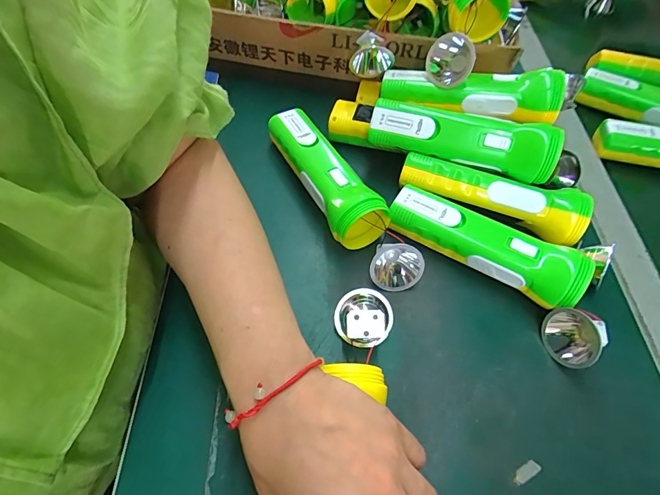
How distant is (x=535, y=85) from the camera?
0.367m

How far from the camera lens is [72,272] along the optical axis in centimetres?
19.3

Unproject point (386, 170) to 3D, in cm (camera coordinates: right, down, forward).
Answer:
(5.9, -8.0, 40.4)

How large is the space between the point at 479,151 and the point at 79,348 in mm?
333

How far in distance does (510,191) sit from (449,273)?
0.302 feet

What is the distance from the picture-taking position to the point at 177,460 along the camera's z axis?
28.5 cm

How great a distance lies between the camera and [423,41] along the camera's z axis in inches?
15.61

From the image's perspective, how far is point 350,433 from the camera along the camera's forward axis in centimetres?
20.1

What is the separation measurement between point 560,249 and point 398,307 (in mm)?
141

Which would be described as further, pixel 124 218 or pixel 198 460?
pixel 198 460

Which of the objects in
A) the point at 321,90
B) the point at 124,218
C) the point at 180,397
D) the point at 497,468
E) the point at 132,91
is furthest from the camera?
the point at 321,90

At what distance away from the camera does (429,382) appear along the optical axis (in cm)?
29.5

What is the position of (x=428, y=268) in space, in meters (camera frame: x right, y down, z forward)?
(0.088, 0.019, 0.345)

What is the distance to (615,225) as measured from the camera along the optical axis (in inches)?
15.48

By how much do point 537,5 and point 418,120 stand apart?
1.847 ft

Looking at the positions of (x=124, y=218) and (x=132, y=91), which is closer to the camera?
(x=132, y=91)

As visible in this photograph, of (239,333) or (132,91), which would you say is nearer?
(132,91)

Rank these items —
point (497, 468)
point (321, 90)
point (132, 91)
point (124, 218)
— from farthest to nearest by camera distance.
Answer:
point (321, 90) > point (497, 468) > point (124, 218) > point (132, 91)

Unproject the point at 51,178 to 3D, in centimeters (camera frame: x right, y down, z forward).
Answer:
(-12.8, -3.2, 17.8)

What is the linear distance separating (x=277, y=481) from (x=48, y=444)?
0.117 metres

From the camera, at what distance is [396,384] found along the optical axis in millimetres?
292

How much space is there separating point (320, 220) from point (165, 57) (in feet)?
0.657

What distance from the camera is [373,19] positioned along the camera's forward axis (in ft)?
1.442
